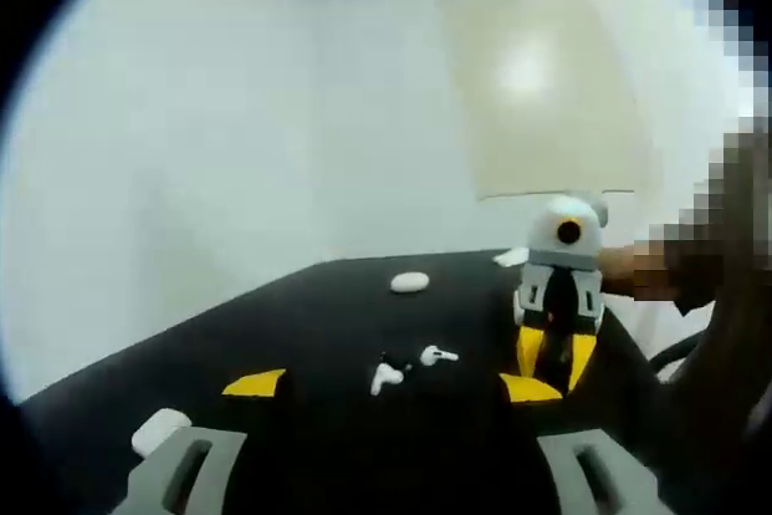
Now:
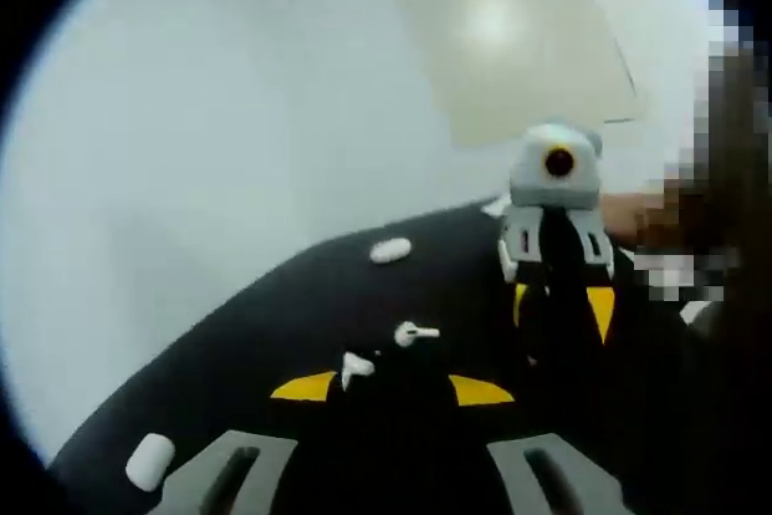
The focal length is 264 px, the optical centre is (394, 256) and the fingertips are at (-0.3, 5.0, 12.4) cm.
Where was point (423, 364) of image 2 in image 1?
[448, 379]
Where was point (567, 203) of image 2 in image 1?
[573, 265]
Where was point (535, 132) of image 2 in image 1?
[552, 204]
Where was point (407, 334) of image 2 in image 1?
[433, 354]
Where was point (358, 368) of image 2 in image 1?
[390, 377]
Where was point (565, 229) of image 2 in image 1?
[567, 286]
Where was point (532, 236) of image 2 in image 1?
[540, 290]
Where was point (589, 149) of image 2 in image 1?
[595, 222]
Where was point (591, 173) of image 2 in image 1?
[593, 242]
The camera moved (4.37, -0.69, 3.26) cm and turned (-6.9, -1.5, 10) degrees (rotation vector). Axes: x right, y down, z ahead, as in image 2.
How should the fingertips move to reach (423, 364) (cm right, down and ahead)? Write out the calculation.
Same point in image 1: (448, 379)
Lens distortion: too large to triangulate
Depth ≈ 16.2 cm
Right of the camera ≈ 1.9 cm
Down from the camera ≈ 7.1 cm
Offset = (right, down, depth) - fingertips = (1.9, 7.1, 16.2) - (-0.3, 5.0, 12.4) = (2.2, 2.1, 3.8) cm
Between the fingers? no
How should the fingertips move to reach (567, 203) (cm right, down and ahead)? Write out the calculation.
Same point in image 1: (573, 265)
Lens distortion: too large to triangulate
Depth ≈ 17.1 cm
Right of the camera ≈ 13.5 cm
Down from the camera ≈ -4.1 cm
Offset = (right, down, depth) - fingertips = (13.5, -4.1, 17.1) - (-0.3, 5.0, 12.4) = (13.8, -9.1, 4.7) cm
Between the fingers? no
